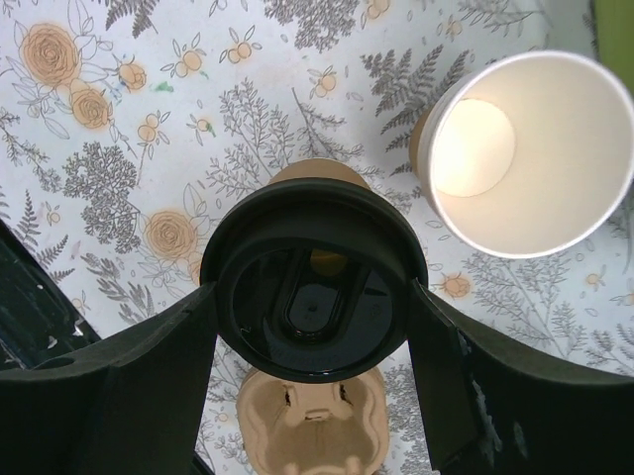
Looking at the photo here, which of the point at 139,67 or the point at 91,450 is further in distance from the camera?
the point at 139,67

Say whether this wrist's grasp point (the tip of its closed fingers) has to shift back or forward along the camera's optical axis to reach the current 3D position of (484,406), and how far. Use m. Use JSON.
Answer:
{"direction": "back", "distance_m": 0.071}

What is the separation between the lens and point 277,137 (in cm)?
27.8

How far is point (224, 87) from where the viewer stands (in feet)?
0.885

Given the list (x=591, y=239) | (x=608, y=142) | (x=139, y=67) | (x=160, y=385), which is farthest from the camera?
(x=591, y=239)

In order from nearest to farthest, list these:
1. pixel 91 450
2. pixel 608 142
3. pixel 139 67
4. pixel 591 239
pixel 91 450
pixel 608 142
pixel 139 67
pixel 591 239

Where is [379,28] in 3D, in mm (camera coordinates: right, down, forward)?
(42, -142, 257)

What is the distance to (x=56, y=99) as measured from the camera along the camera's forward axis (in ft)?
0.901

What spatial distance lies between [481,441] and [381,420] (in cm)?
21.0

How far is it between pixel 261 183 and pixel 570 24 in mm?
233

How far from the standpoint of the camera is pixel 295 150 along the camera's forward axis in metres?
0.281

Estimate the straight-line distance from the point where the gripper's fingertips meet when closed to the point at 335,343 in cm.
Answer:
2.2

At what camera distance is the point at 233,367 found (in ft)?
1.099

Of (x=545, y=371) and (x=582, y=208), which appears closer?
(x=545, y=371)

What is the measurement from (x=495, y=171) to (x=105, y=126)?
272mm

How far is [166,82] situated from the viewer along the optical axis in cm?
27.0

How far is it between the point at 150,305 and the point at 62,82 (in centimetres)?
17.7

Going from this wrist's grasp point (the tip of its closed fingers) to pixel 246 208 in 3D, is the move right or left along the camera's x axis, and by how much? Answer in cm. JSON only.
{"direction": "left", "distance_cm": 2.3}

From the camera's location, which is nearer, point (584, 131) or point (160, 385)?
point (160, 385)

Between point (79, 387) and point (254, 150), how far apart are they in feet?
0.782

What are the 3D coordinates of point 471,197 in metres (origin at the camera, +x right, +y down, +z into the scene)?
(0.099, -0.029, 0.251)

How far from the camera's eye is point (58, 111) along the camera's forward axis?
27.7 cm

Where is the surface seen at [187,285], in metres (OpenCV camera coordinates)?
(-0.105, 0.035, 0.314)

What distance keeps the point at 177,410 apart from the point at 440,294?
0.248m

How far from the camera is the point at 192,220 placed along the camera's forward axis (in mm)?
298

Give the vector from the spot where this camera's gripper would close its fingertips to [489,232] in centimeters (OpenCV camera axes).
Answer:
(8.5, -2.4, 3.9)

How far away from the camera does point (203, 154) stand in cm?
28.3
